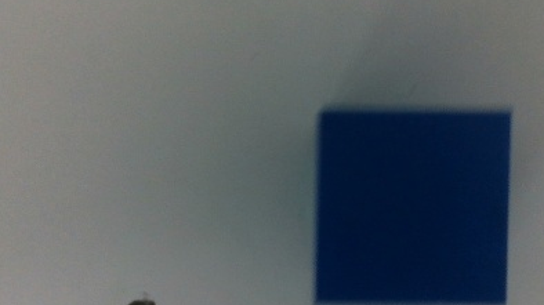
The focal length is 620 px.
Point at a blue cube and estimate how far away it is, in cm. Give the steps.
Position in the image: (413, 166)
Edges: (318, 206), (507, 209)
Span in pixels = √((507 − 318)² + (209 − 206)²) = 189 px
True span ≈ 5.7 cm
Depth = focal length × true span / span in pixels = 620 × 5.7 / 189 = 18.7 cm
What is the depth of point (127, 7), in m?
0.208
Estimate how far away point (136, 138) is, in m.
0.209
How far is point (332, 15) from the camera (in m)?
0.208
